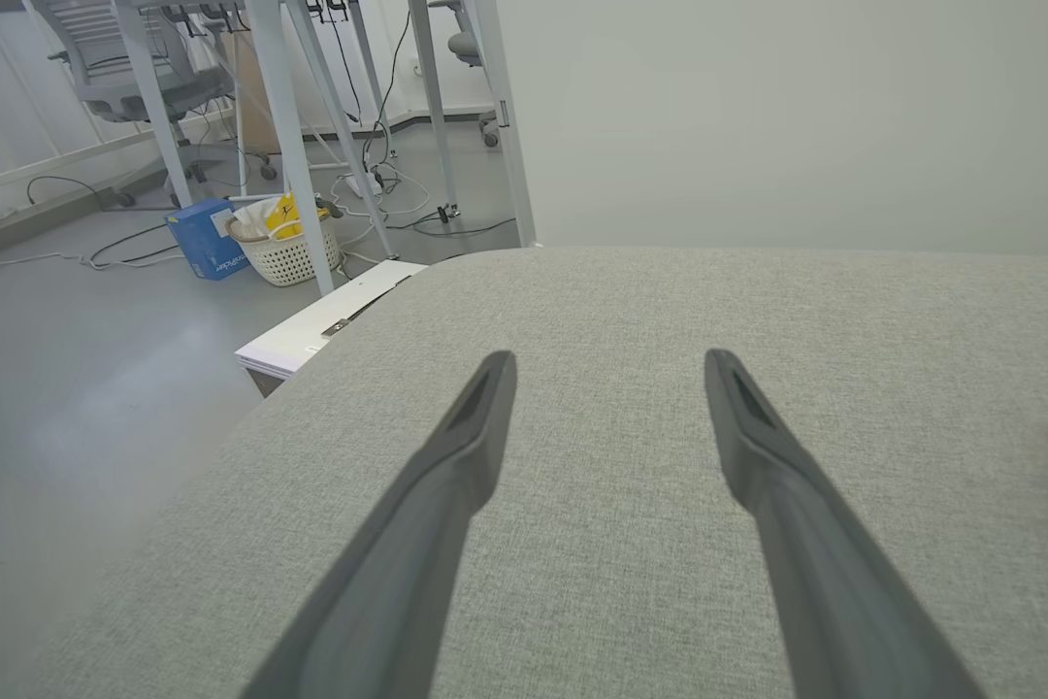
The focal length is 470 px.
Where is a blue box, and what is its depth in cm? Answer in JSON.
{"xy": [197, 221], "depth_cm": 135.1}
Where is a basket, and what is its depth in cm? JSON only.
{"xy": [278, 258], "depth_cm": 131.1}
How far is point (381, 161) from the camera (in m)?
2.340
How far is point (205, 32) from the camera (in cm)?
201.1
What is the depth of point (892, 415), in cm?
23.9
